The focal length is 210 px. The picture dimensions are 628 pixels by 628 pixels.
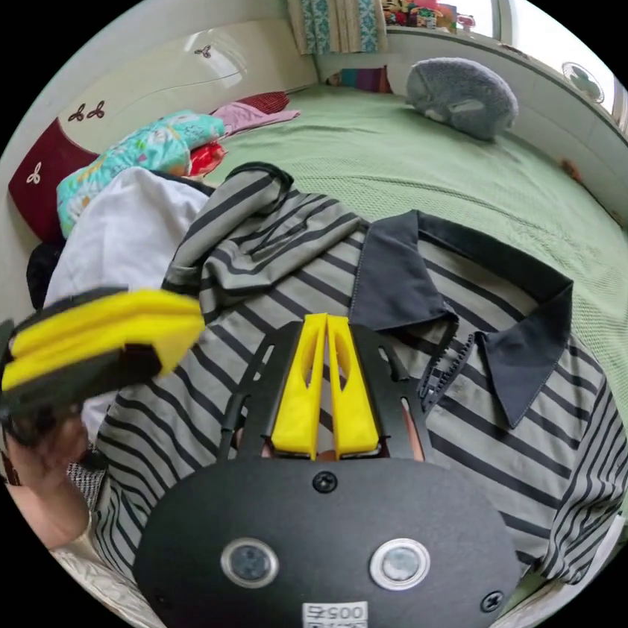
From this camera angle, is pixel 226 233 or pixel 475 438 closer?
pixel 475 438

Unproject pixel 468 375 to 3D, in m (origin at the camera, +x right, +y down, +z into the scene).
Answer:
(0.139, 0.055, 0.150)

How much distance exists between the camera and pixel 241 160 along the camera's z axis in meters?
0.431

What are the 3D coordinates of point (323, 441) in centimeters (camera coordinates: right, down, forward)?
(0.6, 10.7, 15.4)

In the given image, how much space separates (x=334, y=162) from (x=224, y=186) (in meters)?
0.231

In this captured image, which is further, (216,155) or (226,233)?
(216,155)

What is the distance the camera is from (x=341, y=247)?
22.8 cm

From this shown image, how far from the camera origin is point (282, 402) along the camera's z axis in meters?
0.071

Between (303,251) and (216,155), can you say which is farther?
(216,155)

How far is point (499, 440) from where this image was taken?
11.4cm

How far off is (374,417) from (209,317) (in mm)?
192

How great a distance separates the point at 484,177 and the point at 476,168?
0.132ft

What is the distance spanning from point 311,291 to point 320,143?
0.415 meters

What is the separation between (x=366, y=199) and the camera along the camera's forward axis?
264mm

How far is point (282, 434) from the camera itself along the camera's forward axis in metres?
0.061

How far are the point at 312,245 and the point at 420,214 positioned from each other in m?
0.140

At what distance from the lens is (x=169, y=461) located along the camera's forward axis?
16.8cm

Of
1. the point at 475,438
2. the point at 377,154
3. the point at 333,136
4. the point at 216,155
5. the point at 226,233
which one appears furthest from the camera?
the point at 216,155

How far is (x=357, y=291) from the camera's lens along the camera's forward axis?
20.1 centimetres

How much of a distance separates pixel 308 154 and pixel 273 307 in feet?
1.215

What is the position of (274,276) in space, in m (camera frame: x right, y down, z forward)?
(-0.042, -0.040, 0.219)

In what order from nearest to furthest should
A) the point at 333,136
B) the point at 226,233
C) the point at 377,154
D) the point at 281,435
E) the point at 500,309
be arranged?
the point at 281,435 → the point at 500,309 → the point at 226,233 → the point at 377,154 → the point at 333,136

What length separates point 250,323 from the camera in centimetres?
20.5
